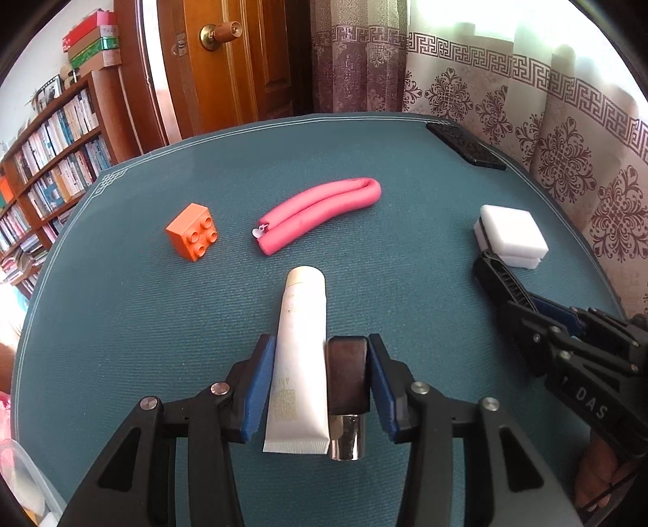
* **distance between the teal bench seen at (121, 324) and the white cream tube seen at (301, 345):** 5.8 inches
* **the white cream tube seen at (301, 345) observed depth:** 4.4 inches
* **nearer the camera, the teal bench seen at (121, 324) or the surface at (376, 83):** the teal bench seen at (121, 324)
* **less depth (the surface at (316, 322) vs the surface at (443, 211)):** the surface at (316, 322)
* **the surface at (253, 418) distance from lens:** 2.8 inches
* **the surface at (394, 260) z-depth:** 6.8 inches
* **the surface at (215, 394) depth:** 2.9 inches
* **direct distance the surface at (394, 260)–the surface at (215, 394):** 5.7 inches
